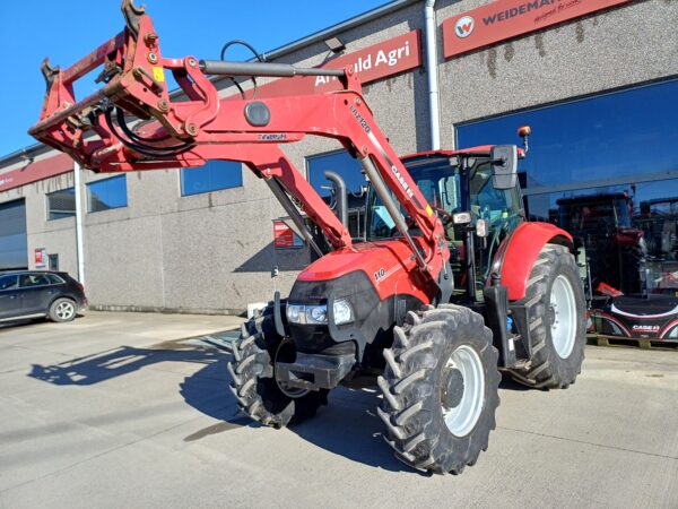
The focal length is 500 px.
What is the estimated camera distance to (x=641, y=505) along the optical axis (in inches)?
109

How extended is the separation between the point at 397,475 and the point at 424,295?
4.48 ft

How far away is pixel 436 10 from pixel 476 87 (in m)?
1.63

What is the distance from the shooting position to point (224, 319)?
12203 millimetres

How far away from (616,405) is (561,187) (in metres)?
4.66

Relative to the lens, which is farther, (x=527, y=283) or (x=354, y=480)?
(x=527, y=283)

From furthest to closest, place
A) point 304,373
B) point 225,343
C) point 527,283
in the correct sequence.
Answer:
point 225,343 → point 527,283 → point 304,373

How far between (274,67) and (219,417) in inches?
125

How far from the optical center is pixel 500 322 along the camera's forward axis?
13.0 feet

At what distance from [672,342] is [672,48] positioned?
13.2ft

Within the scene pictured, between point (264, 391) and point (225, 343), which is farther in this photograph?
point (225, 343)

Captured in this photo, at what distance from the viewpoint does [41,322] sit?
13.9m

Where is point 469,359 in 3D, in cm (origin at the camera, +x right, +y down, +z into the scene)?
(91, 73, 350)

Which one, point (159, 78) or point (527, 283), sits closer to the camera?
point (159, 78)

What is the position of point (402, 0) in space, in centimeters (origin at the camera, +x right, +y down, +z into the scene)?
(117, -464, 920)

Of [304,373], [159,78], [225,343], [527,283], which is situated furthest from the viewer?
[225,343]

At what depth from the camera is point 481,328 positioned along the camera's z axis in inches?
137

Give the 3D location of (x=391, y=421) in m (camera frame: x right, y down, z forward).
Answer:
(0.31, 0.98, 2.96)

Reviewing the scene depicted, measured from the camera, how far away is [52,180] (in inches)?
748

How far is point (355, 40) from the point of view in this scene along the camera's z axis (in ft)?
33.3

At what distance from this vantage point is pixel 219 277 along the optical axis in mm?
13031

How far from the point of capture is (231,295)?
41.9 feet

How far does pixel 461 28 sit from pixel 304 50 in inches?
148
